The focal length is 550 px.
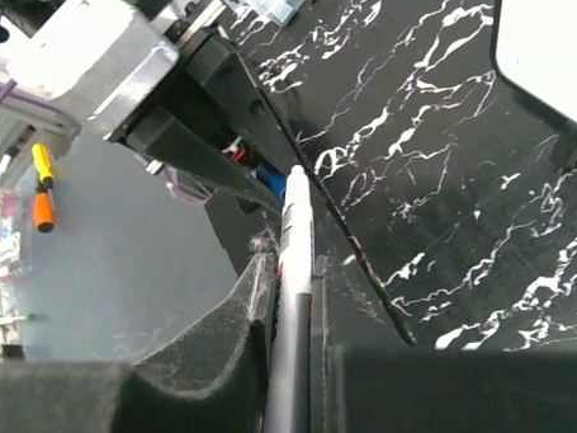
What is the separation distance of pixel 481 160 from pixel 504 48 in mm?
85

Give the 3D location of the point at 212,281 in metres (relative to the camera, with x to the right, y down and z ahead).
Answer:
(-0.077, 0.066, 0.577)

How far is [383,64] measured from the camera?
0.500 metres

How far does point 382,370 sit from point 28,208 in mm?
940

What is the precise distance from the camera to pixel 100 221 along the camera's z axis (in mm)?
742

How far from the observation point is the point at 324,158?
52.0 cm

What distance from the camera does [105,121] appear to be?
0.199m

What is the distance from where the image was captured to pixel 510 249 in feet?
1.273

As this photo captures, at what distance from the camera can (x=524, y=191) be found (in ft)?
1.282

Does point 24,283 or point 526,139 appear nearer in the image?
point 526,139

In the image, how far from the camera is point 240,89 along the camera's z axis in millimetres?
259

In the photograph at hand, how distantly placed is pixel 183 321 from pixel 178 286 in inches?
1.60

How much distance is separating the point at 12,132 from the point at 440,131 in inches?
31.72

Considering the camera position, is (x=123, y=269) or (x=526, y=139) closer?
(x=526, y=139)

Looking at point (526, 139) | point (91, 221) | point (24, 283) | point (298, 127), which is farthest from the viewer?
point (24, 283)

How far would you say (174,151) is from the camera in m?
0.254

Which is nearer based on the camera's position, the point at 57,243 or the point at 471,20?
the point at 471,20

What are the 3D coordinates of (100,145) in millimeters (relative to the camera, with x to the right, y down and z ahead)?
(-262, -100, 789)

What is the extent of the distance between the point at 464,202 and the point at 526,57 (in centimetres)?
11.6

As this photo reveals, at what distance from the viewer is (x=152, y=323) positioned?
0.624 metres

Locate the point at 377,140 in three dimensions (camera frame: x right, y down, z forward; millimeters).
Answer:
(80, -68, 486)

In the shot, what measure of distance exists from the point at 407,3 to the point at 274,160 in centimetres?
29.3

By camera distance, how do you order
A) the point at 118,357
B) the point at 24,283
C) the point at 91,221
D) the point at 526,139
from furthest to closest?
the point at 24,283 → the point at 91,221 → the point at 118,357 → the point at 526,139
